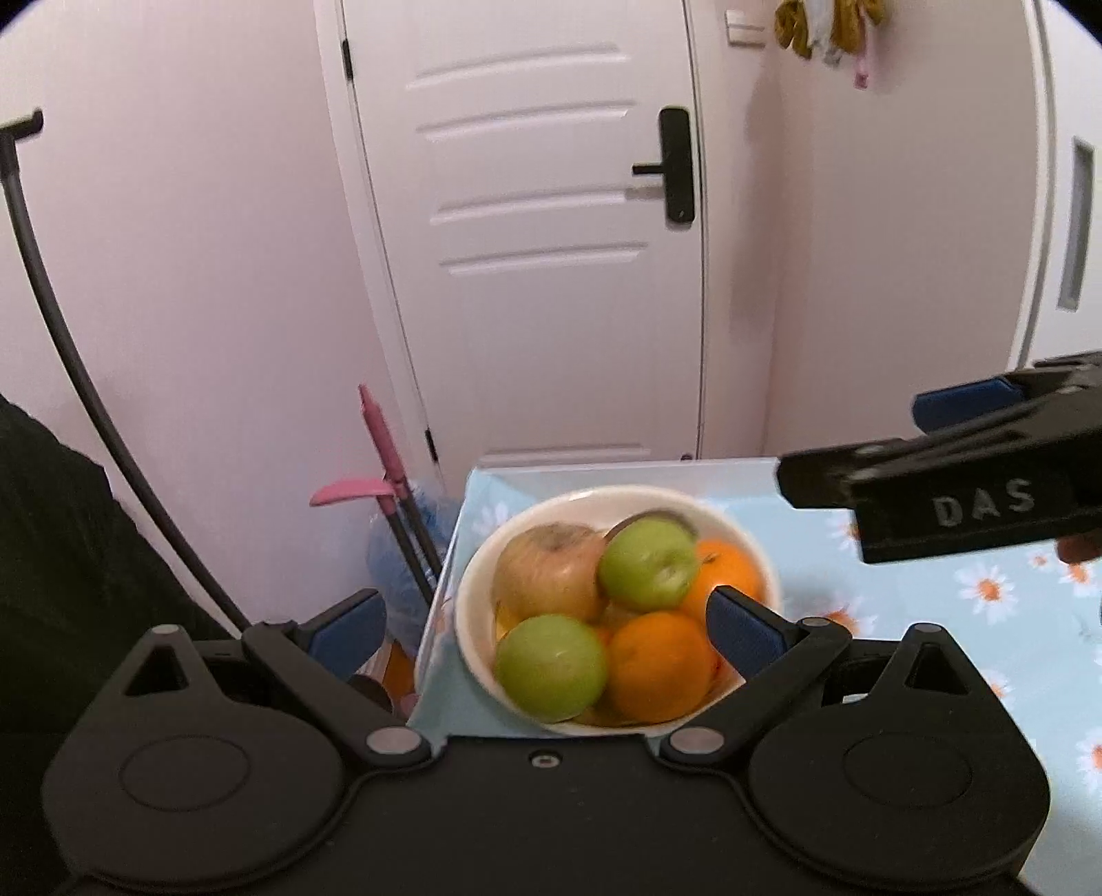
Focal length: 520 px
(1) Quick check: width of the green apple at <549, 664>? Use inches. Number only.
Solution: 2.0
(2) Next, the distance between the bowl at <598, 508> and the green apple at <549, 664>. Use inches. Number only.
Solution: 7.0
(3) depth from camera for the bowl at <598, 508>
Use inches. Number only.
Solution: 15.3
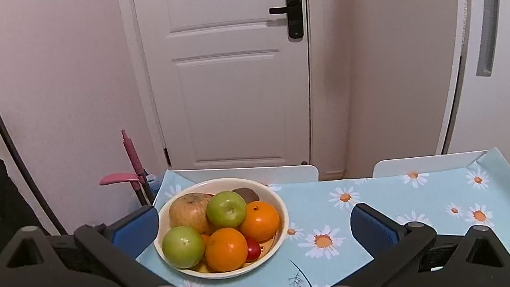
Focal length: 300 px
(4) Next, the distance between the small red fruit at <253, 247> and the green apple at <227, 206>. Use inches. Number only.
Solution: 2.7
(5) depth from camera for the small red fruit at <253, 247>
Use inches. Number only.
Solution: 15.3
